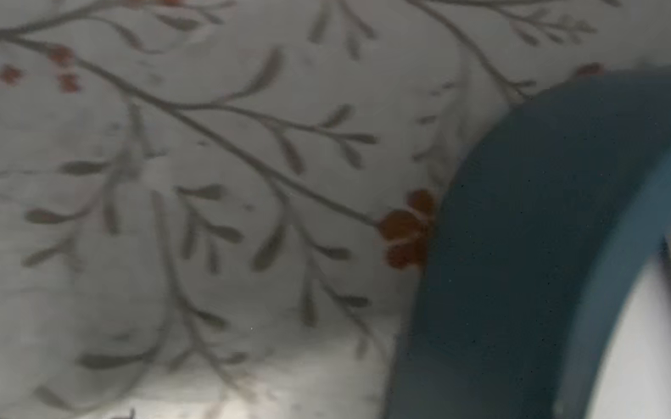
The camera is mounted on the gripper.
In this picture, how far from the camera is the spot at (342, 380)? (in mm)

Around 131mm.

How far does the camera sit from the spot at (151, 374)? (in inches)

Around 4.7in.

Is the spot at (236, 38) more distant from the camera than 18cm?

Nope.

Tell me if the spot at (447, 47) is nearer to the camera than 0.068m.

Nope.

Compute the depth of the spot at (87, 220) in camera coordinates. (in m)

Around 0.107m.

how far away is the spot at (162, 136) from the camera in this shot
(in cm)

Around 10.7cm.

